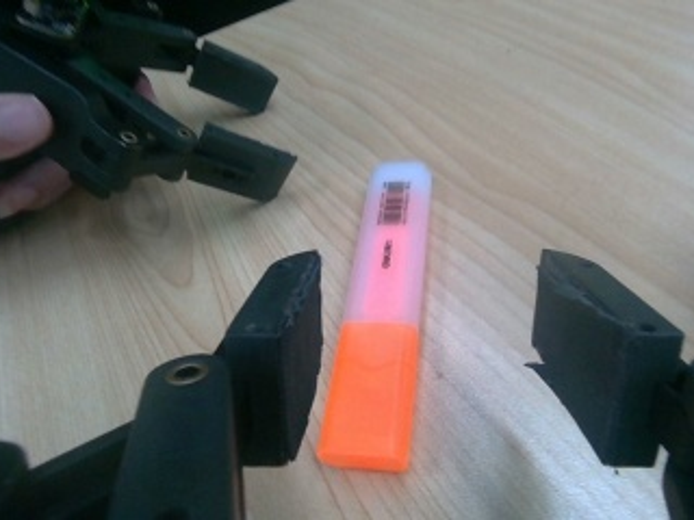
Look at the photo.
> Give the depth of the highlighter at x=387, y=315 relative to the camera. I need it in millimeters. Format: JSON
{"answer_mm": 146}
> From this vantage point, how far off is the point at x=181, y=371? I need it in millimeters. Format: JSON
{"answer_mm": 70}
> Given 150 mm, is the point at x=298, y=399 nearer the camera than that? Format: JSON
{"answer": true}
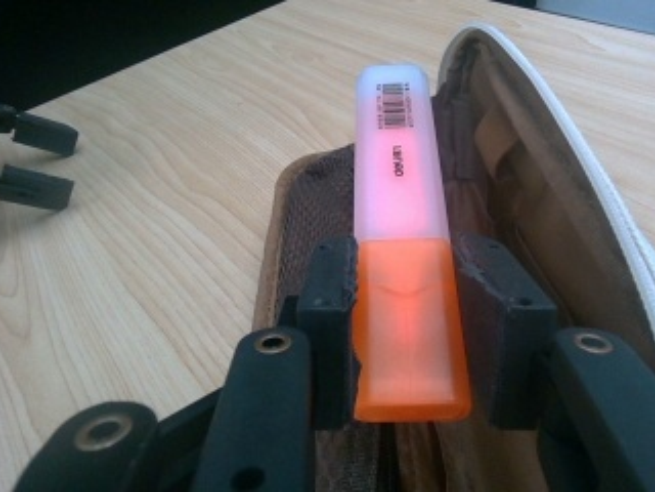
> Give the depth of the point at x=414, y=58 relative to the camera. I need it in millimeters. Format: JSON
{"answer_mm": 402}
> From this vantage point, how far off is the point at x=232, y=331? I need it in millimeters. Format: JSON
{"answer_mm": 230}
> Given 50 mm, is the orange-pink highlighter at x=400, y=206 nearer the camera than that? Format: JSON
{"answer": false}
